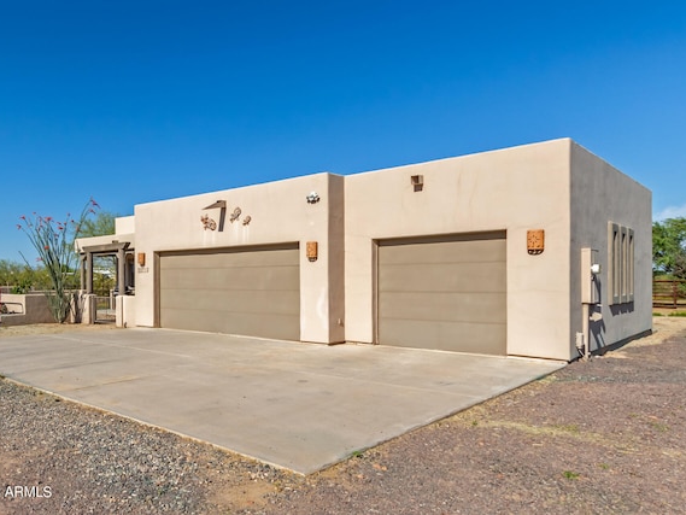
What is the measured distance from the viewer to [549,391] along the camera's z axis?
7059 mm

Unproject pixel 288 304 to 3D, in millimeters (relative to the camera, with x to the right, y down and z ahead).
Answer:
(-1316, 1143, 12693)

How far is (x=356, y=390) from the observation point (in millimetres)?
7037

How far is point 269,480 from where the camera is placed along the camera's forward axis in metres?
4.03

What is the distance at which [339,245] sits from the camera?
1195 cm

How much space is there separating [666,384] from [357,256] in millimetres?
6441

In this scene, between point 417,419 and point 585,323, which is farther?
point 585,323

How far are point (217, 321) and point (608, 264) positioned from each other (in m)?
9.89

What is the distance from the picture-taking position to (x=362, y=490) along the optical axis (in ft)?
12.6

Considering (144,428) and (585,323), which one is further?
(585,323)

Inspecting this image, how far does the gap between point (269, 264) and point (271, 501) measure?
382 inches

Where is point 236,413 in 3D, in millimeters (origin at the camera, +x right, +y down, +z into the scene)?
(-1195, 1754, 5900)

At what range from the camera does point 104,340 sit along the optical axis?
508 inches

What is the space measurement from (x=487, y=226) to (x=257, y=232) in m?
5.93

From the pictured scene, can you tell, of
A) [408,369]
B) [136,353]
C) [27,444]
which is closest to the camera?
[27,444]

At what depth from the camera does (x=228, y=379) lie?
25.9 ft

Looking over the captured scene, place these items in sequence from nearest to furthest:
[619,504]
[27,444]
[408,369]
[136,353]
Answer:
[619,504] < [27,444] < [408,369] < [136,353]

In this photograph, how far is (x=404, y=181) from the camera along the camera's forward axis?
11000mm

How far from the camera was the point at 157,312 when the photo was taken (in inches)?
636

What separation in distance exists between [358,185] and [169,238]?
268 inches

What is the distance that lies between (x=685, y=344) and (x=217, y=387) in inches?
422

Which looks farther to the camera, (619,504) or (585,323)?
(585,323)

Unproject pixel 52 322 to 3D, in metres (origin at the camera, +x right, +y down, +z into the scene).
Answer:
(-10.02, 2.25, 18.17)
